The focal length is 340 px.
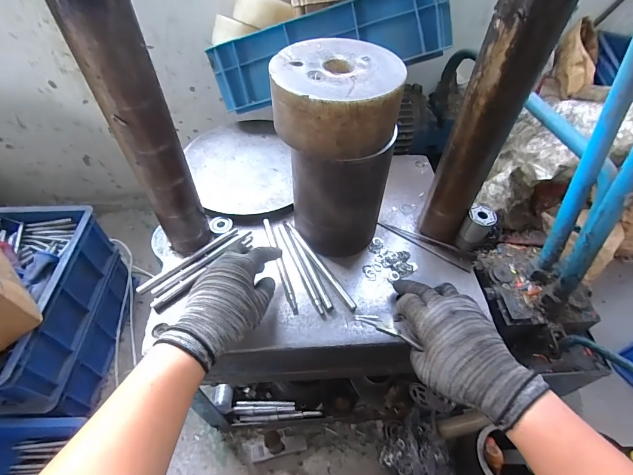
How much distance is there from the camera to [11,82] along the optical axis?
2.908ft

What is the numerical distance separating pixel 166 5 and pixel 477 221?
846mm

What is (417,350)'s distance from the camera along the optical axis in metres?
0.406

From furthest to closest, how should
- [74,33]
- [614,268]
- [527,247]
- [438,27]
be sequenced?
[614,268] > [527,247] > [438,27] > [74,33]

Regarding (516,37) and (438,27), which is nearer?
(516,37)

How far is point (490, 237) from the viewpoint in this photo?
50.0 centimetres

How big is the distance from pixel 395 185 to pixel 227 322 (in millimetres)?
405

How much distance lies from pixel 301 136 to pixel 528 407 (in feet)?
1.120

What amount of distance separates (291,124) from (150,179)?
191 millimetres

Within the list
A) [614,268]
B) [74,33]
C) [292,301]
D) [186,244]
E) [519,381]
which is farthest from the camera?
[614,268]

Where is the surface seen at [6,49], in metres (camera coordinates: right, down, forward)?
(-0.740, -0.449, 0.820)

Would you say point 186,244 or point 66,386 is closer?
point 186,244

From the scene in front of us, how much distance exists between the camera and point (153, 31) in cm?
86.3

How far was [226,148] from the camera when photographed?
0.659m

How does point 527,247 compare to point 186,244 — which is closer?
point 186,244

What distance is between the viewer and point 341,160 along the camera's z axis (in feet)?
1.262

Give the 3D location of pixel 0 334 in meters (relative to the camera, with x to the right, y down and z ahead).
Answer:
(-0.527, 0.161, 0.574)

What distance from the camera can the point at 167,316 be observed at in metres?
0.472

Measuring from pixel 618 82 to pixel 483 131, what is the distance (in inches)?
7.08

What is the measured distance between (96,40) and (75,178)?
40.07 inches

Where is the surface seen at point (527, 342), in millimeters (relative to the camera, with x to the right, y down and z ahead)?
(381, 190, 622)

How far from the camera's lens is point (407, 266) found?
0.509 m

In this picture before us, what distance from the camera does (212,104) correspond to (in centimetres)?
96.8
